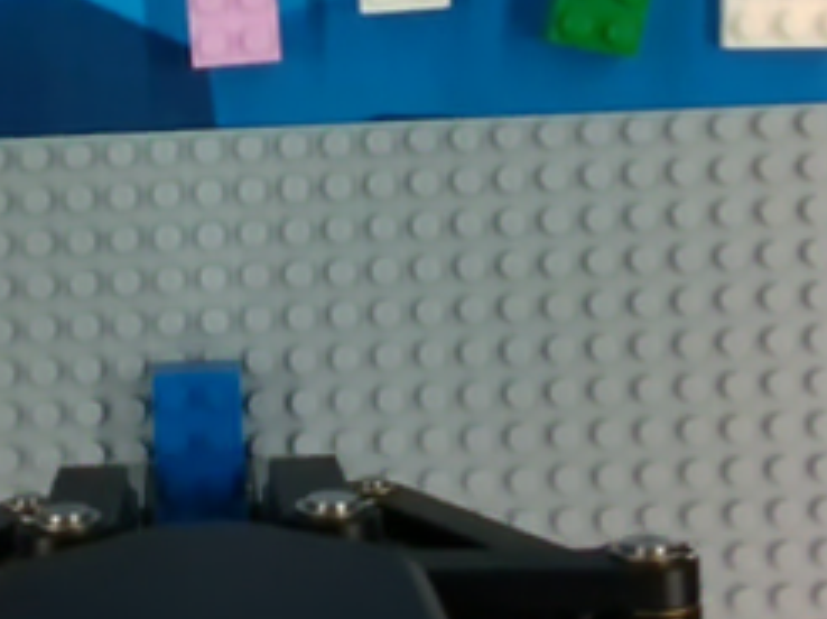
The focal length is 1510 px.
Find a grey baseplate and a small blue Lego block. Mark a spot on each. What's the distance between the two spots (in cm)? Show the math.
Grey baseplate: pixel (808, 368), depth ≈ 28.5 cm
Small blue Lego block: pixel (200, 422), depth ≈ 26.7 cm
Difference in the image plane ≈ 11.4 cm
Depth difference = 28.5 − 26.7 = 1.8 cm
Distance = √(difference in the image plane² + depth difference²) = √(11.4² + 1.8²) = 11.5 cm
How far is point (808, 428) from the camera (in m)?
0.285
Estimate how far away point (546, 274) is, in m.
0.284
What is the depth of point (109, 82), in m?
0.285
